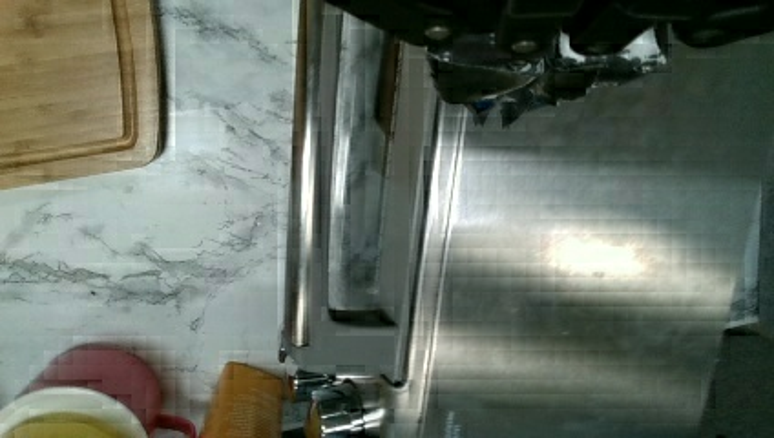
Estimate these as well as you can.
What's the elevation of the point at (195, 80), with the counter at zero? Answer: 0.0 cm
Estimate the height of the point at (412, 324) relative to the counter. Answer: 20.2 cm
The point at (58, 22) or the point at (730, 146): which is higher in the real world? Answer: the point at (730, 146)
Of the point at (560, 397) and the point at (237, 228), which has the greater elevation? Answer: the point at (560, 397)
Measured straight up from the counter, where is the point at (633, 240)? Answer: 20.9 cm
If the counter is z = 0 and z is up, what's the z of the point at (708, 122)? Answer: 20.8 cm
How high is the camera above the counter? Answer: 46.1 cm
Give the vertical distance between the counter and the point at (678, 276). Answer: 20.9 cm
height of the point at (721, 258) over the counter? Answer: 21.0 cm
